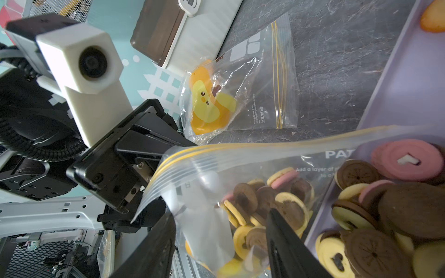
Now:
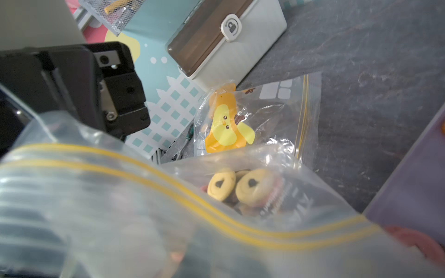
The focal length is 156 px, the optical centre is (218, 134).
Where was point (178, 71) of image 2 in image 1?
[154, 66]
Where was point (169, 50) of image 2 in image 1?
[133, 44]
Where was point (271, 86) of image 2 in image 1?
[240, 46]
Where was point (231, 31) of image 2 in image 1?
[191, 4]
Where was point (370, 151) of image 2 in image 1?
[351, 77]
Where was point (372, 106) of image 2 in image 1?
[346, 30]
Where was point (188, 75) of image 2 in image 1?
[160, 65]
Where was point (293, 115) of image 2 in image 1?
[266, 67]
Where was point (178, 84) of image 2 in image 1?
[158, 80]
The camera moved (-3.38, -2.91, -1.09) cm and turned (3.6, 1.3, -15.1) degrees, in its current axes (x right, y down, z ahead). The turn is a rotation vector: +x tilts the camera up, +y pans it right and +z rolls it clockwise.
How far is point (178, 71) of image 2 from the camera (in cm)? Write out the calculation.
Same point in image 1: (154, 66)
Lens distortion: small, but non-square pixels can throw off triangulation
Depth ≈ 60.0 cm
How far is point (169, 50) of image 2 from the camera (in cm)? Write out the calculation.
Same point in image 1: (133, 44)
Lens distortion: small, but non-square pixels can throw off triangulation
Depth ≈ 39.7 cm
